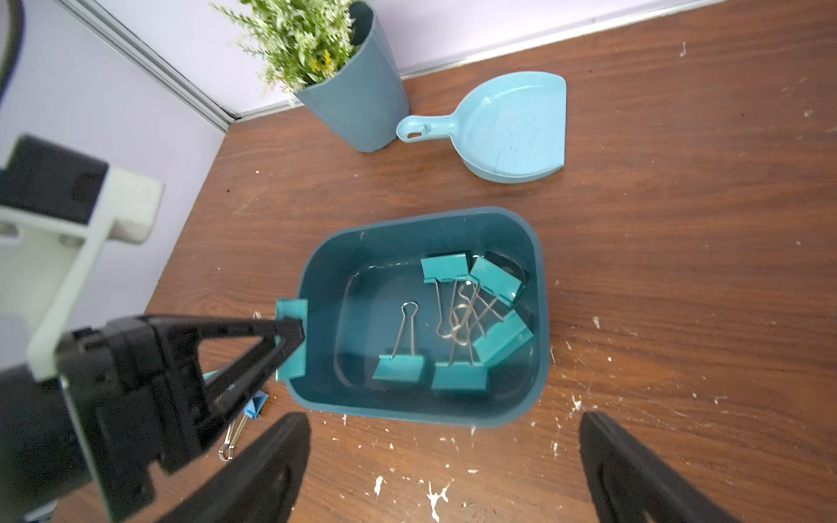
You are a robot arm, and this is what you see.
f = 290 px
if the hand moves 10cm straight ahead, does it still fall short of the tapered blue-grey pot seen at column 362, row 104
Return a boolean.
True
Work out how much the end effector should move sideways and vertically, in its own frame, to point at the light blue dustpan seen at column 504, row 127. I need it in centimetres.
9.2 to the right; 6.4 up
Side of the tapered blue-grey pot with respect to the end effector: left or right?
left
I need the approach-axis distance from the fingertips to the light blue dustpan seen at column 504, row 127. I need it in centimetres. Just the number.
33.3
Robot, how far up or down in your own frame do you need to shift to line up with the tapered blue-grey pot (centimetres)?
8.9 up
